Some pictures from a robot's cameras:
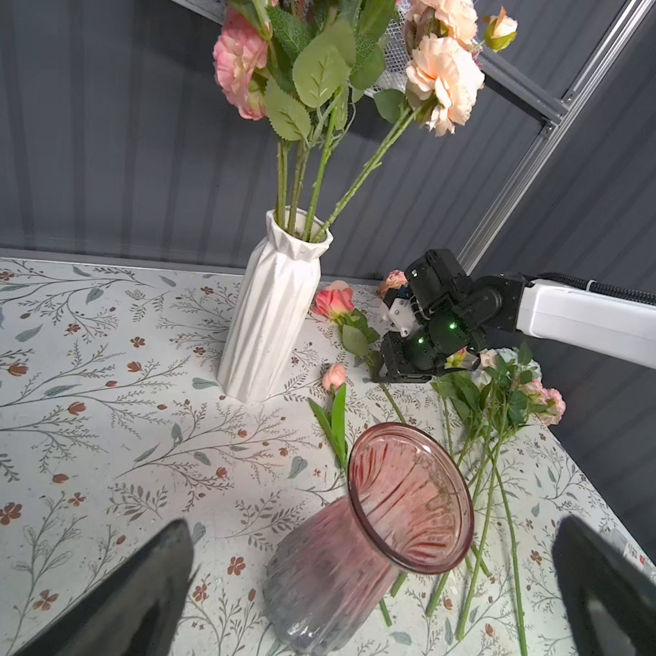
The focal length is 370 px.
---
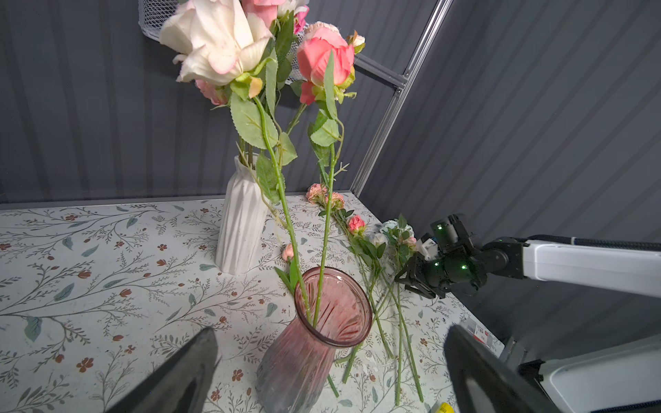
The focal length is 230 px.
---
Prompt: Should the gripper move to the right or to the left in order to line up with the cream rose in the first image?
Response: Right.

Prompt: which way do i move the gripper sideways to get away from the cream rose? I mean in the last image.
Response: Right.

